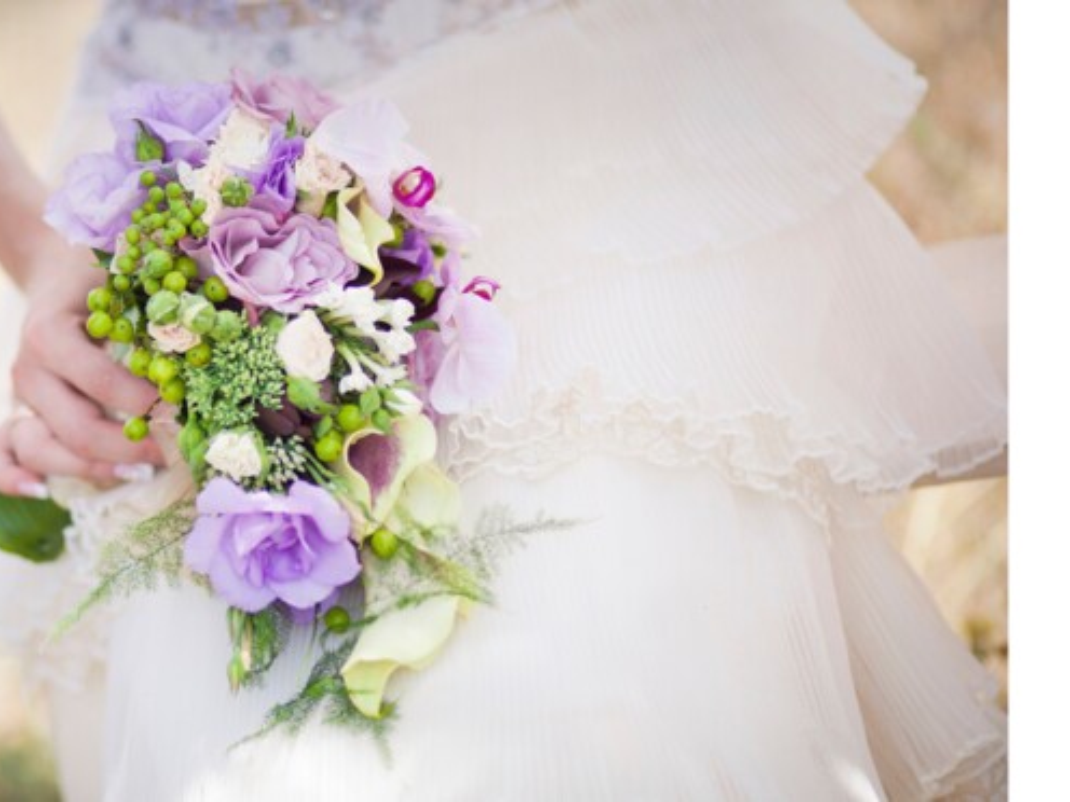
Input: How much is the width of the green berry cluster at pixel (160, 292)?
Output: 66 millimeters.
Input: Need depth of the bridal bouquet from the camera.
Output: 1057 millimeters.
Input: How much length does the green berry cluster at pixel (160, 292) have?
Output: 125 millimeters.
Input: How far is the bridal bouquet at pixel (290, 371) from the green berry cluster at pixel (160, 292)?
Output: 71 millimeters.
